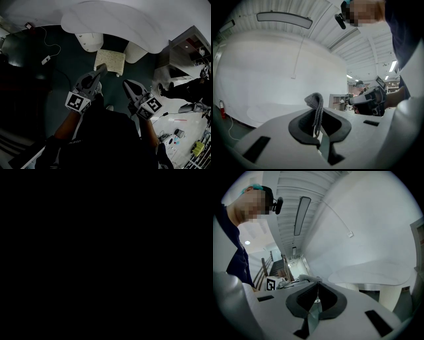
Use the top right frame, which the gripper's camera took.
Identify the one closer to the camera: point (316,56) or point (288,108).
Point (288,108).
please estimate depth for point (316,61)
~4.1 ft.
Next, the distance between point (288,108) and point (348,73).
~13.5 ft.
